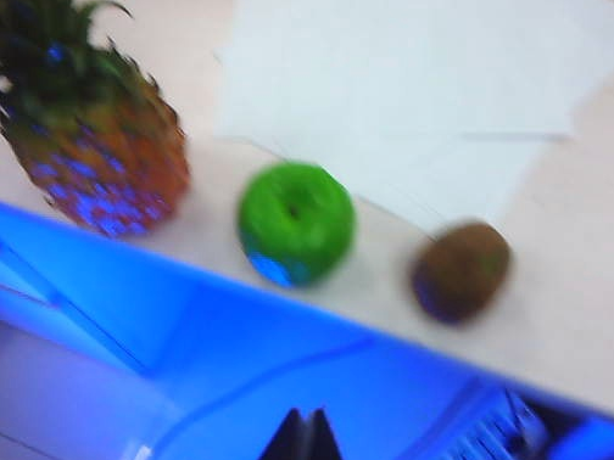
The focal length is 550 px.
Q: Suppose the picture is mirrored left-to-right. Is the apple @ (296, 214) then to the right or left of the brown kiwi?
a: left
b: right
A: b: right
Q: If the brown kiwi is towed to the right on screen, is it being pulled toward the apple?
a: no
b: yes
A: a: no
